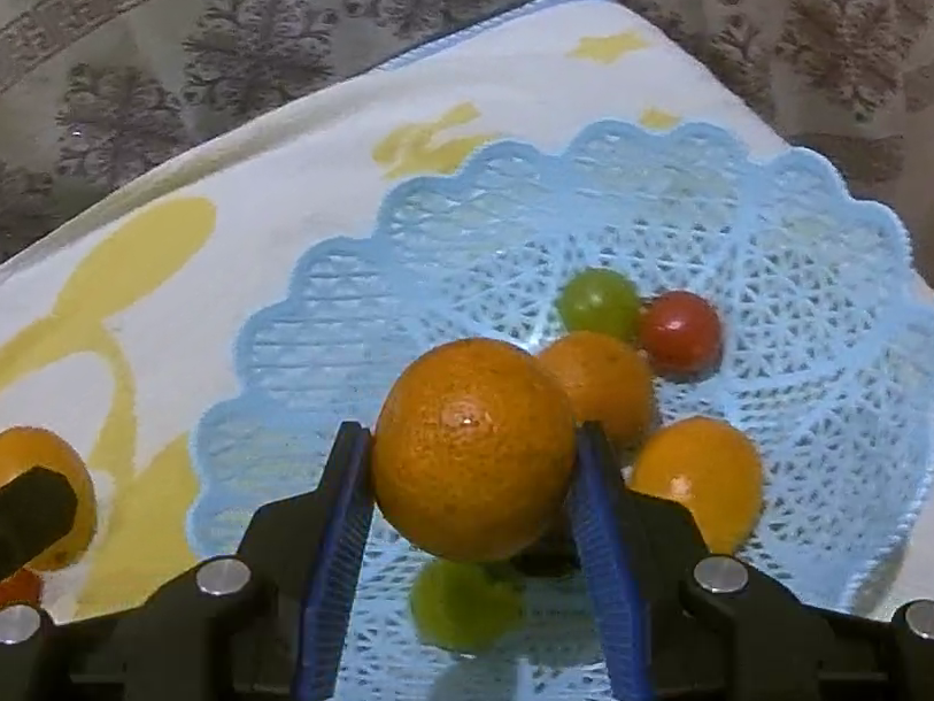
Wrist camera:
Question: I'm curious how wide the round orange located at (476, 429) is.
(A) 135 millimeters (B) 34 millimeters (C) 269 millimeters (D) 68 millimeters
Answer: (B)

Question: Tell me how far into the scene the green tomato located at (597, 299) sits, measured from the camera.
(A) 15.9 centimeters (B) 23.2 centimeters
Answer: (B)

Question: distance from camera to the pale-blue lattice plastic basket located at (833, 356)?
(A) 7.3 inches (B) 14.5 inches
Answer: (A)

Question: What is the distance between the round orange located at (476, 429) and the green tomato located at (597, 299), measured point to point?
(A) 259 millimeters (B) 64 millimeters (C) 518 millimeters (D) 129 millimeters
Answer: (D)

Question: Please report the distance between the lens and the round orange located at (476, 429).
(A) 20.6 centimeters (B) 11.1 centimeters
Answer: (B)

